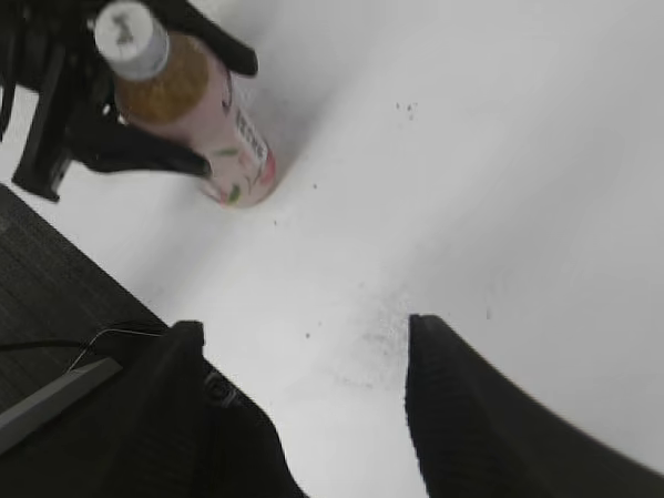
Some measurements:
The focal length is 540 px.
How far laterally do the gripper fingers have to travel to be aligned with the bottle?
0.061 m left

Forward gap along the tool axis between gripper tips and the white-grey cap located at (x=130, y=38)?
0.161 m

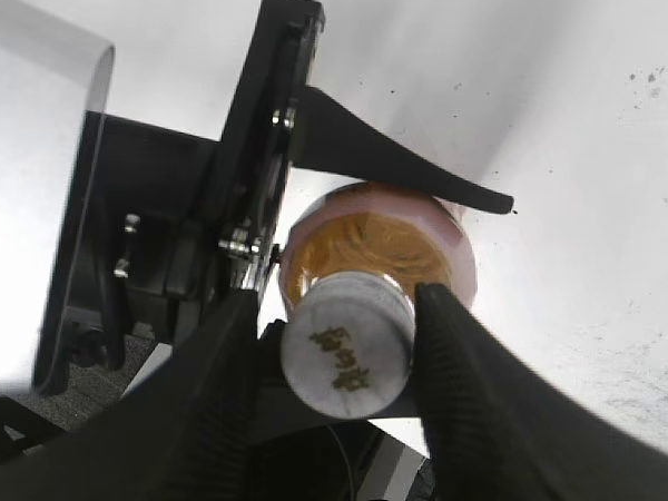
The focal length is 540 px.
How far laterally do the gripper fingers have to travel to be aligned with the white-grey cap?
0.002 m right

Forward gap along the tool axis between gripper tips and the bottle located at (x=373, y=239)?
0.035 m

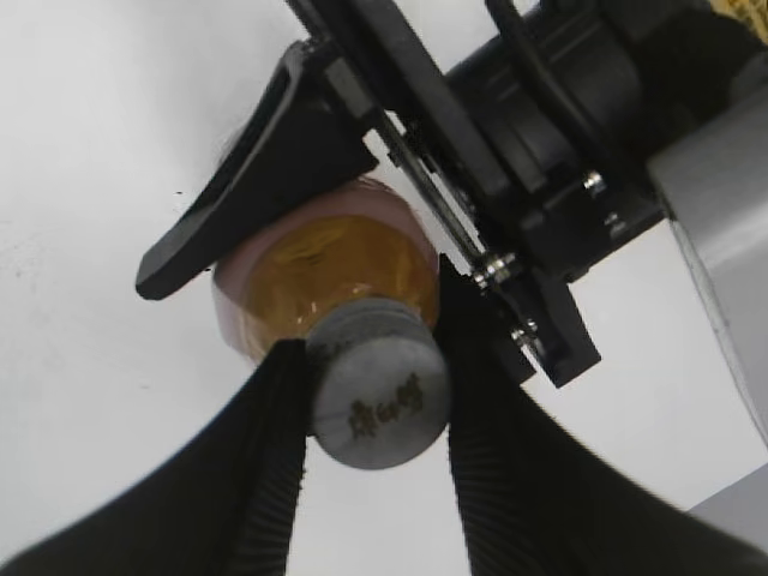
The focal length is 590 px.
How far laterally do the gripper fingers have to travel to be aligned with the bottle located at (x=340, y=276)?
0.009 m left

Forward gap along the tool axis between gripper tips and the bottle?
0.020 m

